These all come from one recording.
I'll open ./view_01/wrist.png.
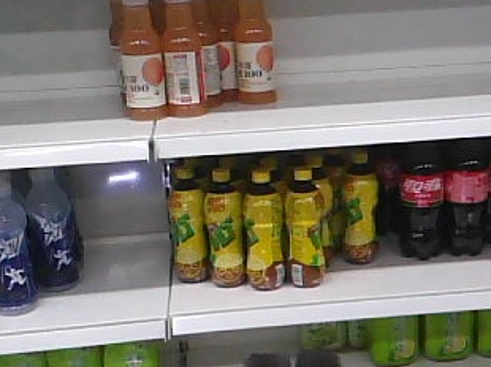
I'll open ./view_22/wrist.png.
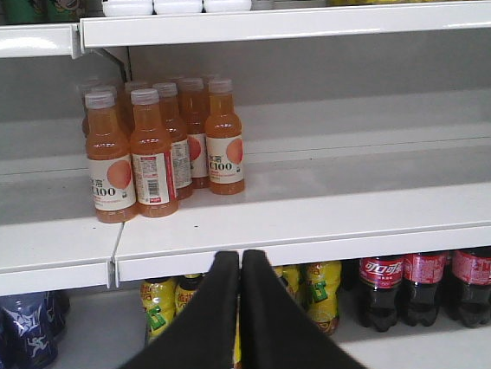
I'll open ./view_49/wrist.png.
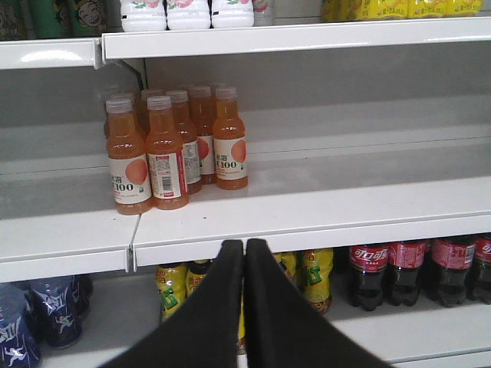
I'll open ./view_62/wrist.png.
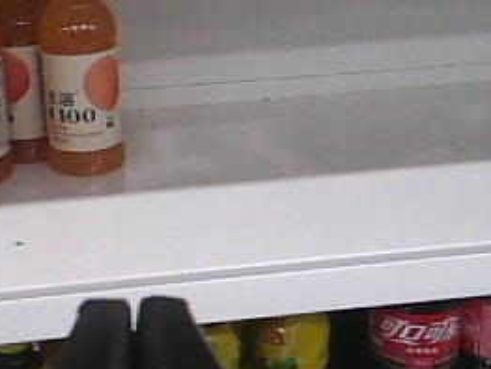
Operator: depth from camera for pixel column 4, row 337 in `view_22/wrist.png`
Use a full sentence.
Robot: The image puts pixel column 4, row 337 in `view_22/wrist.png` at a depth of 0.74 metres.
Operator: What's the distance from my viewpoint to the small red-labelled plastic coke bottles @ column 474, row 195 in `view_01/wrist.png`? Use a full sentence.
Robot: The distance from the camera to the small red-labelled plastic coke bottles @ column 474, row 195 in `view_01/wrist.png` is 1.37 metres.
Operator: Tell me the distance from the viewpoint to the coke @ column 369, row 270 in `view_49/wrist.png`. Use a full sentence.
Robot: The camera is separated from the coke @ column 369, row 270 in `view_49/wrist.png` by 0.81 metres.
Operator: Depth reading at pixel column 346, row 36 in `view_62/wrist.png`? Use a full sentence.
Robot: Looking through the camera, pixel column 346, row 36 in `view_62/wrist.png` is about 0.94 metres away.
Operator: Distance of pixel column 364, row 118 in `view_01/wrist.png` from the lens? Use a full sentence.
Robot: The image puts pixel column 364, row 118 in `view_01/wrist.png` at a depth of 1.22 metres.
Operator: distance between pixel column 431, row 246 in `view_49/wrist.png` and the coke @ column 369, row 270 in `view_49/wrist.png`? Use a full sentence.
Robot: distance from pixel column 431, row 246 in `view_49/wrist.png` to the coke @ column 369, row 270 in `view_49/wrist.png` is roughly 0.16 metres
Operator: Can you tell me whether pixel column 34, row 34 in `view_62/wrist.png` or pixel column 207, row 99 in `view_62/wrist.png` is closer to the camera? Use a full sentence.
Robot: For pixel column 34, row 34 in `view_62/wrist.png` versus pixel column 207, row 99 in `view_62/wrist.png`, closer to the camera is pixel column 34, row 34 in `view_62/wrist.png`.
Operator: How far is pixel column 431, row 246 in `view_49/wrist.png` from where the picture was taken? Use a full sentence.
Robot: The image puts pixel column 431, row 246 in `view_49/wrist.png` at a depth of 0.84 metres.
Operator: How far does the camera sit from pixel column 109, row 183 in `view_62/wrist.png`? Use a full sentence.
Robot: The distance between the lens and pixel column 109, row 183 in `view_62/wrist.png` is 0.74 metres.
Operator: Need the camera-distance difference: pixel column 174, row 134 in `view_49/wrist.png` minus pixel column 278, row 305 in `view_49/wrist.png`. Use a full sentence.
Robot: Along the optical axis, pixel column 174, row 134 in `view_49/wrist.png` is offset behind pixel column 278, row 305 in `view_49/wrist.png` by 0.58 metres.
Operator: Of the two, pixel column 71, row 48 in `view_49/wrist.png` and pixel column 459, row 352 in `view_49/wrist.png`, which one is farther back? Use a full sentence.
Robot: Between pixel column 459, row 352 in `view_49/wrist.png` and pixel column 71, row 48 in `view_49/wrist.png`, the one that lies farther from the camera is pixel column 459, row 352 in `view_49/wrist.png`.
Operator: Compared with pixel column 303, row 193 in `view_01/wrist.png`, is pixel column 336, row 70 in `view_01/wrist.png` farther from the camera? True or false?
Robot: True
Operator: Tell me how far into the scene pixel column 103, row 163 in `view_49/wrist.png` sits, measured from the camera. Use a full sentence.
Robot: Pixel column 103, row 163 in `view_49/wrist.png` sits 0.87 metres from the camera.
